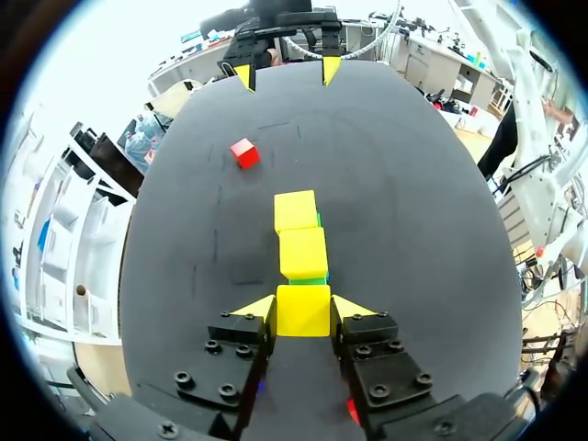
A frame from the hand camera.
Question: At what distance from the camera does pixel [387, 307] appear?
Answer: ~18.3 cm

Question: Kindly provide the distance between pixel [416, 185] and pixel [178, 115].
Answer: ~61.9 cm

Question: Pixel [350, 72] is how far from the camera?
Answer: ~41.1 cm

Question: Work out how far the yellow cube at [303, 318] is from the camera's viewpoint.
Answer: ~9.8 cm

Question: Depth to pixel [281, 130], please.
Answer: ~31.2 cm

